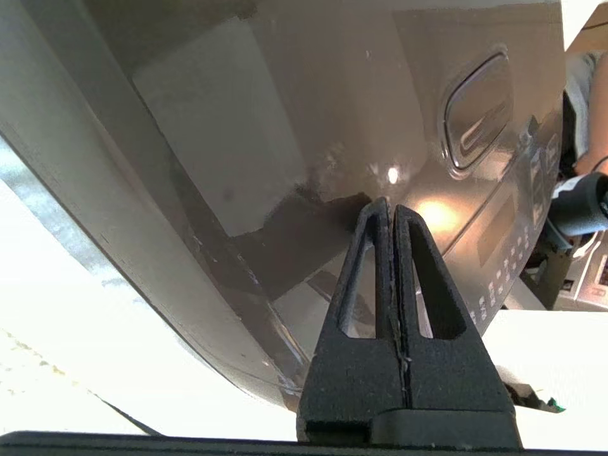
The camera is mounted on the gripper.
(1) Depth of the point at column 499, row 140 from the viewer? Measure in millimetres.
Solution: 210
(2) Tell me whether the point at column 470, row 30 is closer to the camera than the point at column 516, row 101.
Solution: yep
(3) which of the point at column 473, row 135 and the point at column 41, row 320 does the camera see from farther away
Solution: point at column 41, row 320
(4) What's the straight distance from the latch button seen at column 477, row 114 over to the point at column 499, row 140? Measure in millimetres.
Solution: 29
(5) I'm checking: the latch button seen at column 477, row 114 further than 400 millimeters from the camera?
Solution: nope
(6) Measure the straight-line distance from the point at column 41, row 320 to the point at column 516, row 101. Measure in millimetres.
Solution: 286
